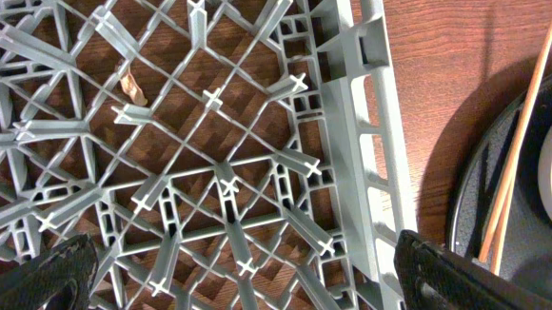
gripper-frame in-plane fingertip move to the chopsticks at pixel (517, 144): right 25.9 cm; down 6.1 cm
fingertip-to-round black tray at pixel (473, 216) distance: 31.5 cm
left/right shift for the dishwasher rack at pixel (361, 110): right 8.3 cm
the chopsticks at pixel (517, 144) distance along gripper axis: 19.3 cm
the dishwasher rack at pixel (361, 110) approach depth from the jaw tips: 14.2 cm
